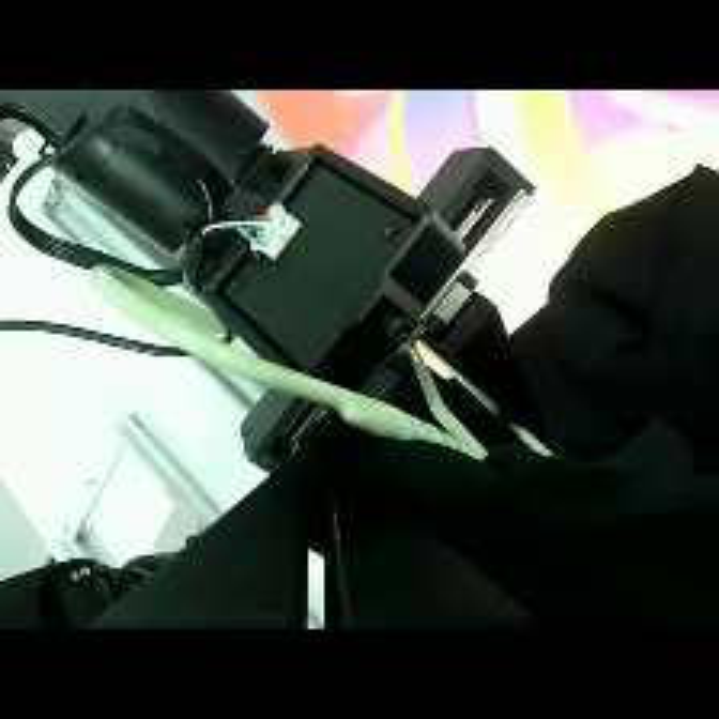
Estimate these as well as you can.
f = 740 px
Q1. depth from camera for the point at (120, 454)
Measure in millimeters.
A1. 689mm

Q2. Measure how much further back the point at (428, 158) is relative to the point at (72, 155). Measure in millimeters.
A2. 249mm

Q3. For this image, is the camera closer to the point at (463, 117) or not, when compared with the point at (579, 389)? (yes/no)
A3. No

Q4. Estimate depth: the point at (627, 268). Measure in millimeters.
A4. 380mm

Q5. Judging from the image, how far is the point at (72, 155) from the point at (627, 268)? Measure in millimeters.
A5. 275mm

Q6. what is distance of the point at (572, 133) to the camera
Measure in millimeters.
A6. 449mm

Q7. what's the real distance the point at (428, 158) to the point at (579, 389)
Measure in millimeters.
A7. 207mm

